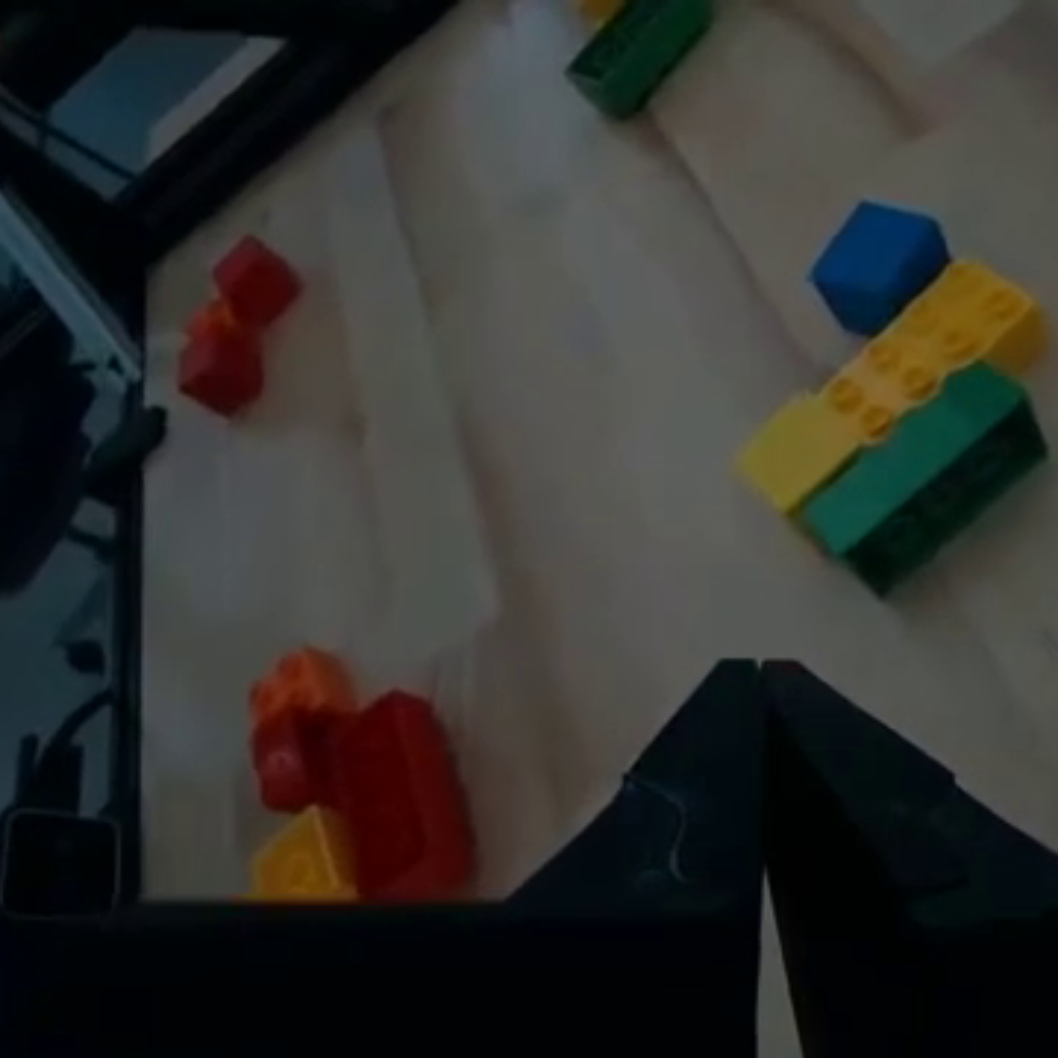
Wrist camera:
Question: Figure out the length of the green brick near column 921, row 483. Measure in millimetres.
Answer: Approx. 64 millimeters.

Question: The green brick near column 921, row 483 and the blue cube: which one is nearer to the camera?
Answer: The green brick.

Question: With the gripper opened to 65 millimeters, will the yellow brick near column 803, row 445 fit between the fingers? (Y/N)
Answer: Y.

Question: width of the blue cube? Measure in millimetres.
Answer: Approx. 38 millimeters.

Question: Please compute the straight-line distance between the blue cube near column 883, row 263 and the yellow brick near column 803, row 445. Measure in millimetres.
Answer: Approx. 64 millimeters.

